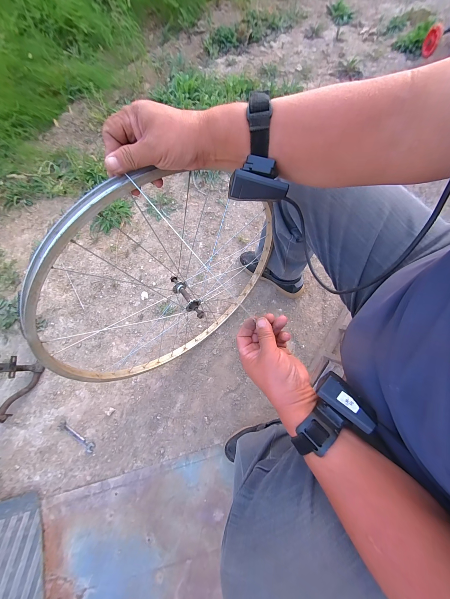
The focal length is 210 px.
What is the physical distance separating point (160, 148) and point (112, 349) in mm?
742

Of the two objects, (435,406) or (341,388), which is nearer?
(435,406)

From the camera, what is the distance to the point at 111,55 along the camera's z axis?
1.161 meters

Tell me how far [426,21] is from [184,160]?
173.5 centimetres

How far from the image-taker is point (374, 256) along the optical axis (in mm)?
351

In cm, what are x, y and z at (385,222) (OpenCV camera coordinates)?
(25.3, -12.1, 33.3)

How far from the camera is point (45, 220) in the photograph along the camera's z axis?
100.0 cm

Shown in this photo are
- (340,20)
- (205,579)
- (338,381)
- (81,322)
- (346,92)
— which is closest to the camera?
(346,92)

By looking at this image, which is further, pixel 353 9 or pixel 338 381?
pixel 353 9

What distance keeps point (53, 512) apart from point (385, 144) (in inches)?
43.29

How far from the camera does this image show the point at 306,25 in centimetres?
121.2

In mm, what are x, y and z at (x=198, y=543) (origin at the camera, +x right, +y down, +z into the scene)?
(-72, 676, 586)

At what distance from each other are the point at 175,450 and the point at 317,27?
217.7 cm

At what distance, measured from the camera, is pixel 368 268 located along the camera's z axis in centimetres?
36.1

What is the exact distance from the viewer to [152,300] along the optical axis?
0.836 m

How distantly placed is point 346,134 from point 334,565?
1.481 ft

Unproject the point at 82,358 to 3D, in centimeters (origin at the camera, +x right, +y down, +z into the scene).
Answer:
(-52.7, 21.7, 78.5)

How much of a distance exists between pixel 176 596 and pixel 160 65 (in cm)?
222.1

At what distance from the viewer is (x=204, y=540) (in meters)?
0.587

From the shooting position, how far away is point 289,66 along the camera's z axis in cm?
115.6

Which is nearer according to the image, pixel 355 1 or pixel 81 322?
pixel 81 322

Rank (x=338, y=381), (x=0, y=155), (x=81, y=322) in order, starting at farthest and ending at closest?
(x=0, y=155), (x=81, y=322), (x=338, y=381)

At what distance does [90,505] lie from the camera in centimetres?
63.0
